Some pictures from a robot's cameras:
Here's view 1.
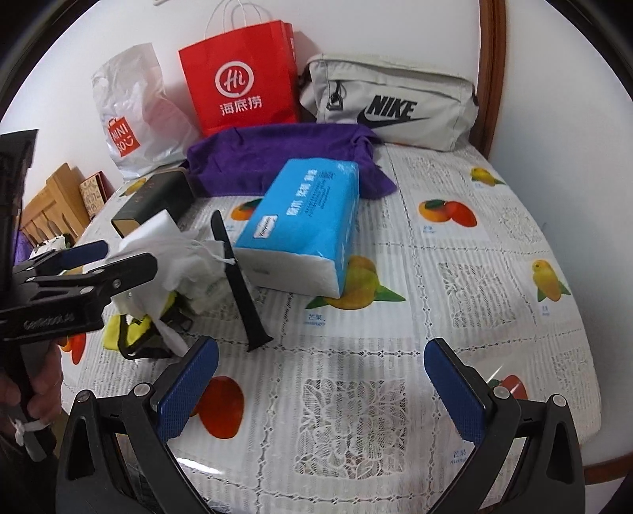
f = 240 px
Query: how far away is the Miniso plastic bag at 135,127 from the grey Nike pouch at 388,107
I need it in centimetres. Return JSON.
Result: {"answer_cm": 52.0}
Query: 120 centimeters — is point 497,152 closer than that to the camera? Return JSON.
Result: {"answer": true}
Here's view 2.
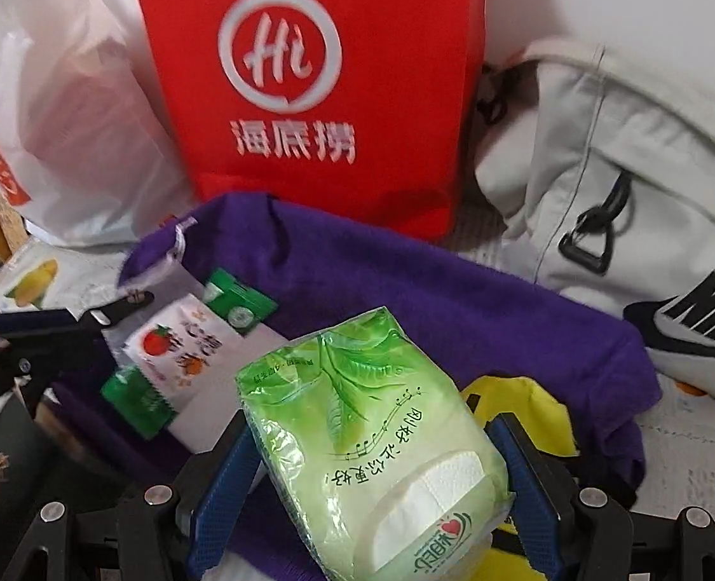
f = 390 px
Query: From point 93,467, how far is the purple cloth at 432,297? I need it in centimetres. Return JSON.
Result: {"answer_cm": 23.4}
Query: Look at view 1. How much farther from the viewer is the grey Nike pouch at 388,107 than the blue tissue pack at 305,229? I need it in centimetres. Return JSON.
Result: {"answer_cm": 17.3}
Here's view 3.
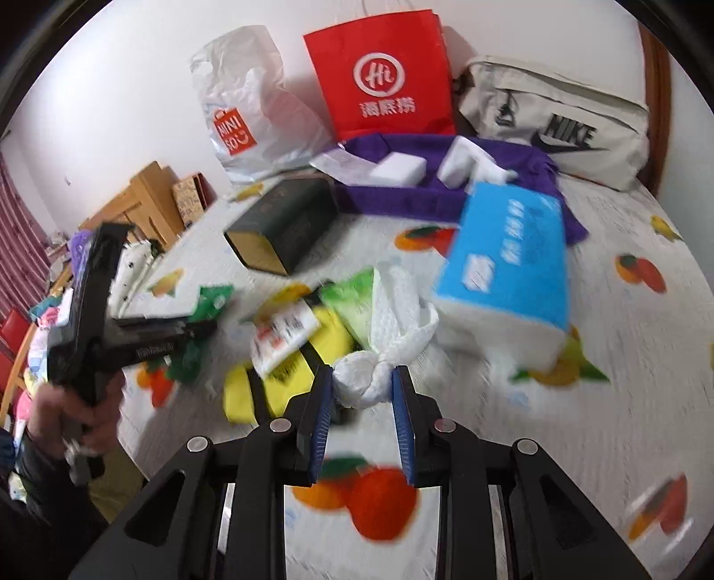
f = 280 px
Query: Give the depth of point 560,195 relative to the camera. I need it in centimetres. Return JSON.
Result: {"answer_cm": 22.7}
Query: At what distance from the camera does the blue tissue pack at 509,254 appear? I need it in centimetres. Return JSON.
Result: {"answer_cm": 16.1}
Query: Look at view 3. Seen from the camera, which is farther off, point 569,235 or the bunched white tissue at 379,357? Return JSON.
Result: {"answer": "point 569,235"}
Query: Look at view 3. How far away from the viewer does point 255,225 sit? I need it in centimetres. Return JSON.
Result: {"answer_cm": 25.4}
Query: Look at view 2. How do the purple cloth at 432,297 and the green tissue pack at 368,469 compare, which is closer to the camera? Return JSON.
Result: {"answer": "green tissue pack"}
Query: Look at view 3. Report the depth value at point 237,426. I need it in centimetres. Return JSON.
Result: {"answer_cm": 18.6}
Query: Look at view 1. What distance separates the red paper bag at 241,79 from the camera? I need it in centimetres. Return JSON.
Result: {"answer_cm": 36.5}
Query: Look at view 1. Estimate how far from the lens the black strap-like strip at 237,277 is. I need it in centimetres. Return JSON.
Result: {"answer_cm": 19.3}
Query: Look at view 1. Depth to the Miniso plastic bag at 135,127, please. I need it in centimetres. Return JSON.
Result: {"answer_cm": 33.5}
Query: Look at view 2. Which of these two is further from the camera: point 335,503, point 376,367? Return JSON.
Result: {"answer": "point 376,367"}
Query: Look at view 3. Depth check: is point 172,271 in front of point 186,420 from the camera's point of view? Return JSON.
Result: {"answer": false}
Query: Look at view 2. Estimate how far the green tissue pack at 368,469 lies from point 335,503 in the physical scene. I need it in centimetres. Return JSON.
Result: {"answer_cm": 1.2}
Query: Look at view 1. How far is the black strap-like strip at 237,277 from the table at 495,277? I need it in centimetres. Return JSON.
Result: {"answer_cm": 25.8}
